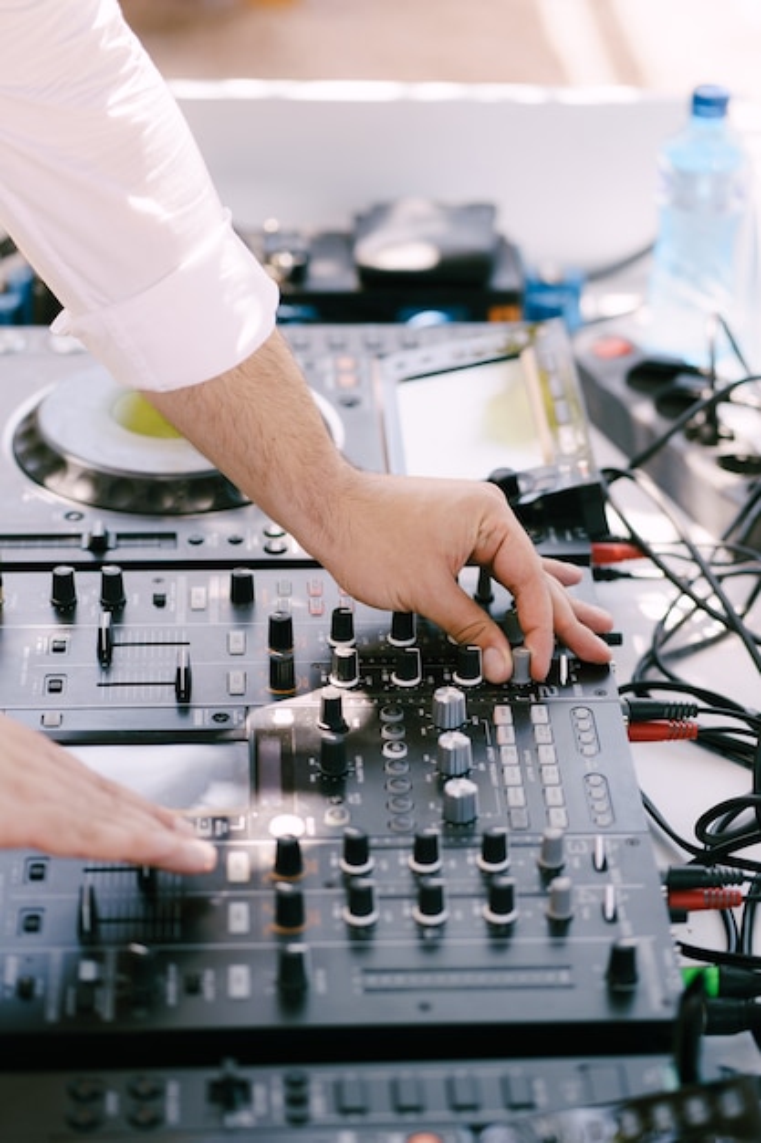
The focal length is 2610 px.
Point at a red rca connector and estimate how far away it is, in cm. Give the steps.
Position in the image: (661, 731)
Opposite edges: (626, 733), (698, 729)
Size in pixels = √((698 - 626)² + (733 - 729)²) = 72 px
Actual size ≈ 4.3 cm
Depth = focal length × actual size / size in pixels = 2610 × 4.3 / 72 = 155.9 cm
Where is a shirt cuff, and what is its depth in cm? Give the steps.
Position in the image: (179, 318)
Opposite edges: (95, 356), (274, 283)
Size in pixels = √((274 - 95)² + (356 - 283)²) = 193 px
Actual size ≈ 11.7 cm
Depth = focal length × actual size / size in pixels = 2610 × 11.7 / 193 = 158.2 cm
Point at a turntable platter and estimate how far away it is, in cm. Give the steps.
Position in the image: (119, 450)
Opposite edges: (20, 424), (334, 435)
Size in pixels = √((334 - 20)² + (435 - 424)²) = 314 px
Actual size ≈ 20.6 cm
Depth = focal length × actual size / size in pixels = 2610 × 20.6 / 314 = 171.2 cm
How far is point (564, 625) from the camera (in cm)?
153.3
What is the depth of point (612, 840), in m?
1.388
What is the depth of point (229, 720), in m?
1.465
